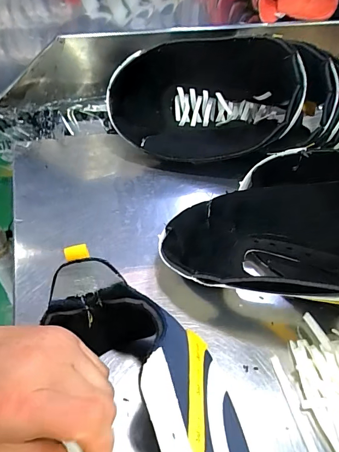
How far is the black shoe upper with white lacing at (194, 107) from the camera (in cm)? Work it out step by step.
Edges: (106, 106), (306, 94)
Actual size ≈ 25.1 cm
Size in the image = sqrt((306 - 106)^2 + (106 - 94)^2) = 200 px
Focal length ≈ 350 px
Depth = focal length * actual size / size in the image = 350 * 25.1 / 200 = 43.9 cm
